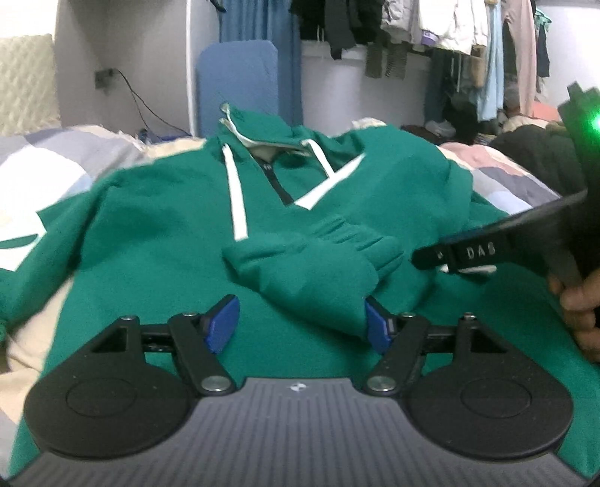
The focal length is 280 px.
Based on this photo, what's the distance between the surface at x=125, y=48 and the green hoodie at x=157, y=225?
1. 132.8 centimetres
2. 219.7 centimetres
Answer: 1
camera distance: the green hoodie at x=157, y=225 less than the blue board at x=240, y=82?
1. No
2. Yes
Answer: 2
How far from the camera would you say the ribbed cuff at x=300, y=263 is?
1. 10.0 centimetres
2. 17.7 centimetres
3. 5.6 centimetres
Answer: 2
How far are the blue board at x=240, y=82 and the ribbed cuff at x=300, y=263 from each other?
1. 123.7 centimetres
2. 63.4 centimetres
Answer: 1
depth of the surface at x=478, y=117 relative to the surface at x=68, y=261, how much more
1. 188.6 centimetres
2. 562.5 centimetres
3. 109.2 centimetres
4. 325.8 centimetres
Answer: 3
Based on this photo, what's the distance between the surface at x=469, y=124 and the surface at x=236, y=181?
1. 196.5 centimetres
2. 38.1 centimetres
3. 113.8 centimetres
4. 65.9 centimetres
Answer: 1
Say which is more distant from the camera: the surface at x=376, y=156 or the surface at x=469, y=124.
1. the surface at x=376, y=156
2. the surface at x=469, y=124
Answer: 2
